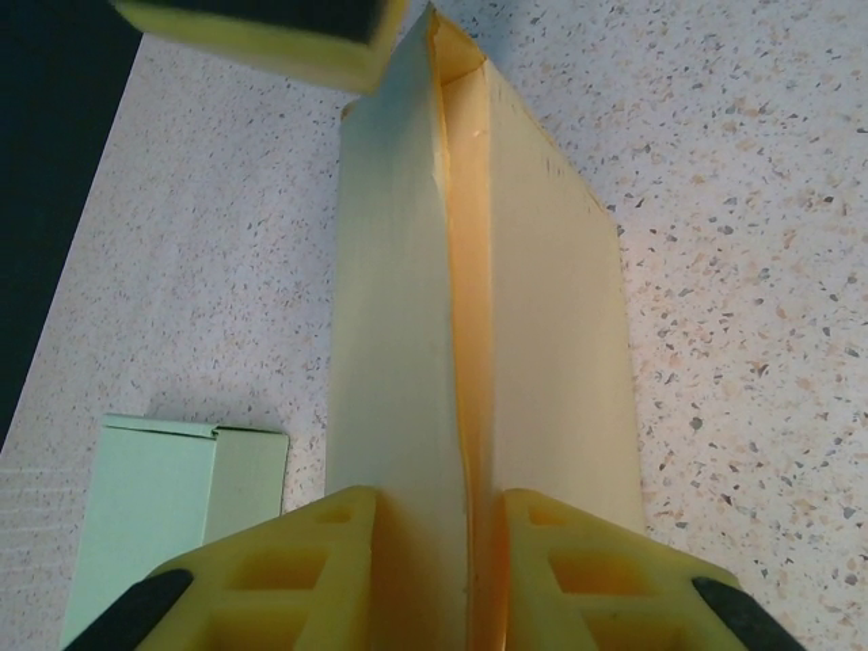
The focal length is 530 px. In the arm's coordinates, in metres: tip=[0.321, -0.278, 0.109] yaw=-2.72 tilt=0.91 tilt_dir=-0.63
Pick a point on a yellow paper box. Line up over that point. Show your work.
Yellow paper box: pixel (475, 312)
Spot straight below the gripper: (441, 518)
Gap right in the picture ≈ 0.011 m
Gap up in the picture ≈ 0.034 m
Picture right, in the arm's axes = (cos(yaw), sin(yaw)) = (cos(-2.72), sin(-2.72)) = (-0.912, -0.409)
Picture up, in the arm's axes = (-sin(yaw), cos(yaw)) = (0.409, -0.912)
Move = gap right × picture right + gap up × picture up = 0.011 × (-0.912, -0.409) + 0.034 × (0.409, -0.912) = (0.004, -0.036) m
Goal = tip + move = (0.321, -0.278) + (0.004, -0.036) = (0.325, -0.314) m
Distance to move = √(0.004² + (-0.036)²) = 0.036 m
Lined up before the move (within 0.02 m)? 0.036 ≥ 0.02, so no
